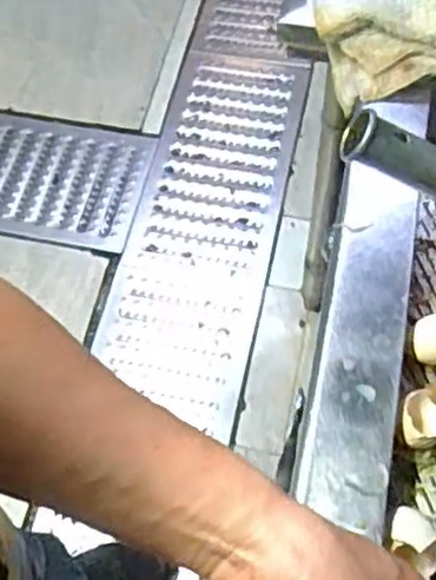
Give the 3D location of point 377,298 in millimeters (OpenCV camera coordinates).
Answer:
(132, 7, 638)

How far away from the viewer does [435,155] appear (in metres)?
0.478

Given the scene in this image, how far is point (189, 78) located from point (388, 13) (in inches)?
41.11

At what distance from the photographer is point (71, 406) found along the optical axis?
36.6 centimetres

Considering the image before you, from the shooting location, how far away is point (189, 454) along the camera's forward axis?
37.6 centimetres

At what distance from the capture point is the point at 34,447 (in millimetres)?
364

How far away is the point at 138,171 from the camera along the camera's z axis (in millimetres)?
1631

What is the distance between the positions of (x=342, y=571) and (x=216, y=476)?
0.070 metres

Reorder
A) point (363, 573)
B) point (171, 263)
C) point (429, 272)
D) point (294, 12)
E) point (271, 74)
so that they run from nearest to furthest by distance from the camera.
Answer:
point (363, 573)
point (429, 272)
point (294, 12)
point (171, 263)
point (271, 74)

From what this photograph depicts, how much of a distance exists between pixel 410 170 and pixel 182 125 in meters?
1.252

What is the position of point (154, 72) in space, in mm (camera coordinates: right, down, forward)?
(-143, -495, 1726)

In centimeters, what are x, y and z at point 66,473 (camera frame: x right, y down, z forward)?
(-6.9, 8.3, 36.8)

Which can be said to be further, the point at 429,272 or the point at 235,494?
the point at 429,272

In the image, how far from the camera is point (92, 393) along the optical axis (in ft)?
1.231

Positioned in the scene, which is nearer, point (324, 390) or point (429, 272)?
point (324, 390)

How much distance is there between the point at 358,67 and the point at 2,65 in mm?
1232

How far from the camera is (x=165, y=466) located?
36.9 cm

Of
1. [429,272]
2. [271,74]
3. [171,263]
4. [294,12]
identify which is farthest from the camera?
[271,74]

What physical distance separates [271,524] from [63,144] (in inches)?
54.95

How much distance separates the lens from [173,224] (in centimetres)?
159.1

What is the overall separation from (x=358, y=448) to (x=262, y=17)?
143.9cm

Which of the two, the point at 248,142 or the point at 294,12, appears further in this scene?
the point at 248,142

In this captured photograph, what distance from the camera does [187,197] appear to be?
1.616m
